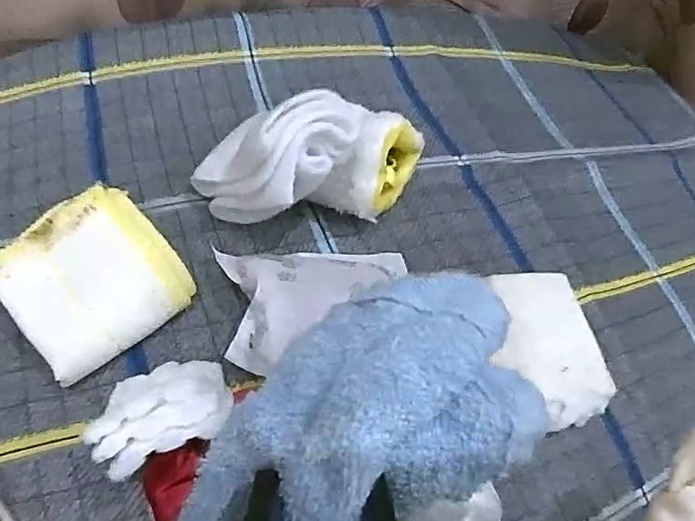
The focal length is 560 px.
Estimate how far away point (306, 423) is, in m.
0.129
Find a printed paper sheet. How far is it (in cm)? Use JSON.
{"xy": [291, 291], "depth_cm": 22.9}
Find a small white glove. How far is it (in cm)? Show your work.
Pixel: (164, 410)
Opposite edges: (137, 375), (173, 449)
Apparent size = sqrt((173 - 137)^2 + (449 - 375)^2) = 82 px
Actual size: about 2.7 cm
Depth = focal length * actual size / apparent size = 560 * 2.7 / 82 = 18.4 cm
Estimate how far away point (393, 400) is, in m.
0.127
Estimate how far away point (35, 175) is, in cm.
27.2
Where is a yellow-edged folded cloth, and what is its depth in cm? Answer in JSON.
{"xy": [91, 291], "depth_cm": 22.1}
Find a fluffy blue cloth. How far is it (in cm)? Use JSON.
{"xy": [392, 401], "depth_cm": 12.7}
